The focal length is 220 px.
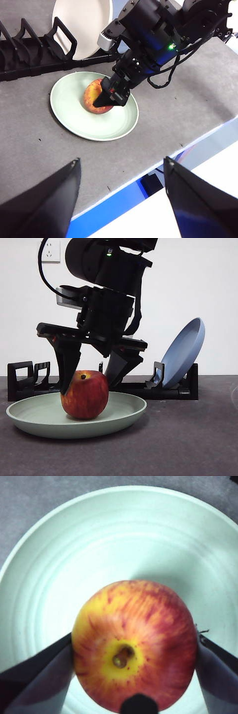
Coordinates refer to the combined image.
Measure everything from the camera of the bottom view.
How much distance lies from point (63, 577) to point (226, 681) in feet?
0.44

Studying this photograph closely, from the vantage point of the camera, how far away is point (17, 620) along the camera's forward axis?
0.17 metres

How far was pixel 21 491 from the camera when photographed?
194mm

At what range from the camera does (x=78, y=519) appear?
0.17 metres

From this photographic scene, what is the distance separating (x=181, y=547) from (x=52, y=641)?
12.3 centimetres

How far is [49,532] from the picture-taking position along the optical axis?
16.6 cm

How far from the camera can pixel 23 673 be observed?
85 millimetres

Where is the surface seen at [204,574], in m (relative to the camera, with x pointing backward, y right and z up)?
(-0.164, 0.065, 0.016)

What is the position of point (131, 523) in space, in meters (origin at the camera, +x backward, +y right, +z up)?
(-0.169, 0.009, 0.054)

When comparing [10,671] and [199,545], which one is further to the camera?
[199,545]

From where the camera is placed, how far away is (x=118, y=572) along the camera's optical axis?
176mm

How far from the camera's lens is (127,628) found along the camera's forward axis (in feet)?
0.33

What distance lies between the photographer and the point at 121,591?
10.7cm

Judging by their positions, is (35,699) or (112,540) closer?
(35,699)

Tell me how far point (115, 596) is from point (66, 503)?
0.09m

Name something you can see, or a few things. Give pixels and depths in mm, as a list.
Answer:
- apple [134,645]: 102 mm
- plate [122,535]: 174 mm

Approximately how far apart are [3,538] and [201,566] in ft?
0.53
